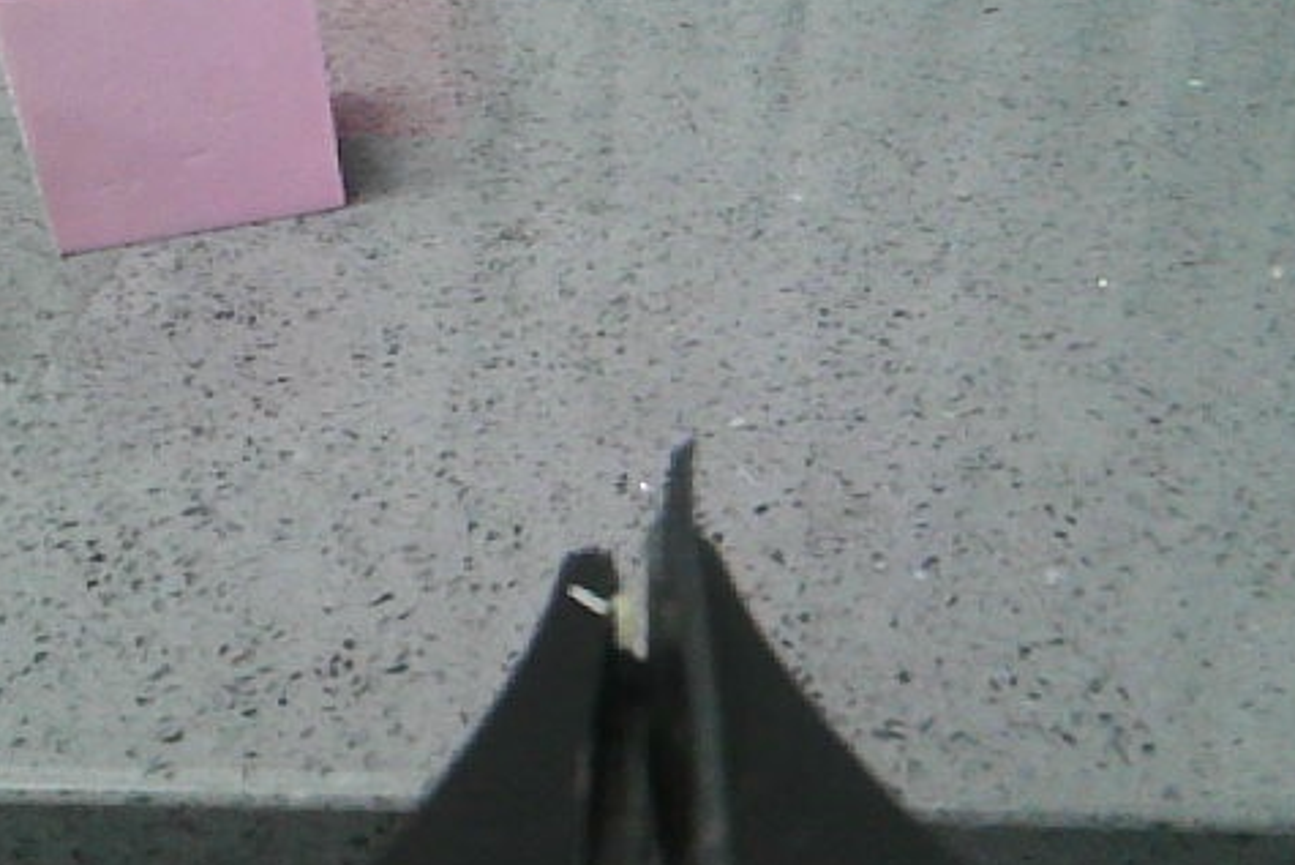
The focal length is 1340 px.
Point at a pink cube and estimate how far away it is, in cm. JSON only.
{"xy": [151, 15], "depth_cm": 27.3}
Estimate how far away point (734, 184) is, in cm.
31.9
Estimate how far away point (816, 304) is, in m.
0.273
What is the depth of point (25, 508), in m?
0.223
